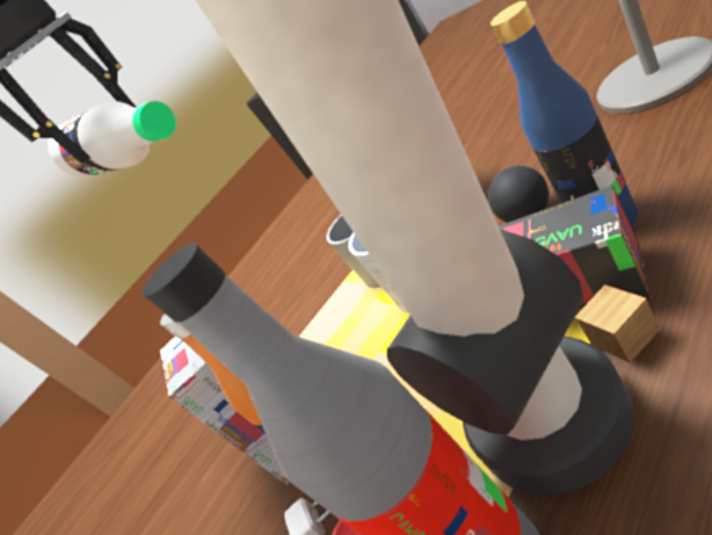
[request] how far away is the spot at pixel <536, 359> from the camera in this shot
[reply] Approx. 0.310 m
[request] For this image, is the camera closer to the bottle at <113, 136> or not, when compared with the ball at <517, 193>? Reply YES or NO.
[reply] YES
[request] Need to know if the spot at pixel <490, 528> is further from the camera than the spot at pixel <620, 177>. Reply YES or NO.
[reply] NO
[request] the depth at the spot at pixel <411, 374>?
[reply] Approx. 0.349 m
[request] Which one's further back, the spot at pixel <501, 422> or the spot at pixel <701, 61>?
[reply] The spot at pixel <701, 61>
